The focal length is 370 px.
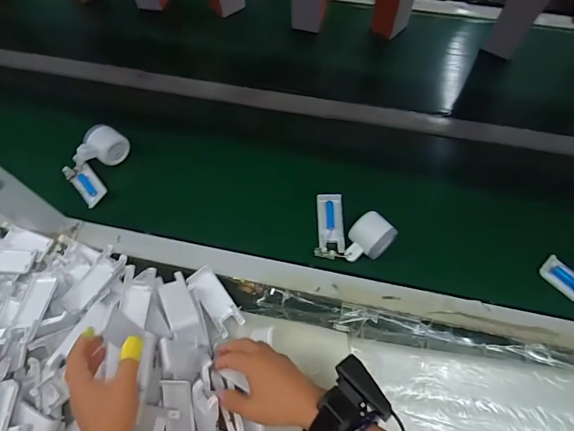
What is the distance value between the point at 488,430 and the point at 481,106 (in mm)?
654

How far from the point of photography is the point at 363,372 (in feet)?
1.357

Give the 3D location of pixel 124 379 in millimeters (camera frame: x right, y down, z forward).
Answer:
(-171, 173, 394)

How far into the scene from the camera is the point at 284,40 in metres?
0.886

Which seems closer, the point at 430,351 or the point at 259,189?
the point at 430,351

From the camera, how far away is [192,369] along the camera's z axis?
0.485 m

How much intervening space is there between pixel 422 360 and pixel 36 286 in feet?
1.833

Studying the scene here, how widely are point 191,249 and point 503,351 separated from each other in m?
0.487

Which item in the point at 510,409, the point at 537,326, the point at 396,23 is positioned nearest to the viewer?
the point at 510,409

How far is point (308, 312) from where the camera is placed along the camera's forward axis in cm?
55.8

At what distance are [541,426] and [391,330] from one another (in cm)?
21.4

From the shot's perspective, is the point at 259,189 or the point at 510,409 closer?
the point at 510,409

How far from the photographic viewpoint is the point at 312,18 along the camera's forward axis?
31.99 inches

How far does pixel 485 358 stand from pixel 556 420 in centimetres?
10.4

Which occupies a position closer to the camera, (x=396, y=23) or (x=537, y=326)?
(x=537, y=326)

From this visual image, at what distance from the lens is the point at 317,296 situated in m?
0.566

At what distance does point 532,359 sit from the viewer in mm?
519

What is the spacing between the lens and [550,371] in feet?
1.676

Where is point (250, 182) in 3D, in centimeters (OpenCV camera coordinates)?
(-8.9, -7.8, 89.3)

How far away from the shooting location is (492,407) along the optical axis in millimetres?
491

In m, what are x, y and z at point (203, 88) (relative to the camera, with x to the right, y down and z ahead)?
(-0.186, -0.282, 0.827)

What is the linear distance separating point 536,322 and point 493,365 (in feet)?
0.324

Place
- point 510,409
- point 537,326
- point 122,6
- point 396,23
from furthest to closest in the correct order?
point 122,6
point 396,23
point 537,326
point 510,409
